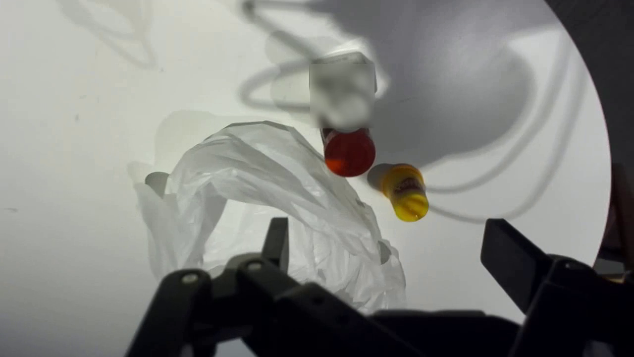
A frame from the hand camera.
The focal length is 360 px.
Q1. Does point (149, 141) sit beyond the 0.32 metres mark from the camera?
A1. yep

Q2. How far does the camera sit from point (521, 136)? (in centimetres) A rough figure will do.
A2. 42 centimetres

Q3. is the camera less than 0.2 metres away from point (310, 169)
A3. nope

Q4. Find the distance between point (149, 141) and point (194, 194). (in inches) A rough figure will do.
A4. 4 inches

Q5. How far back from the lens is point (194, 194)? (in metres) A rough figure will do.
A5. 0.37 metres

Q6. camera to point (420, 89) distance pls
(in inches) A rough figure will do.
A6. 15 inches

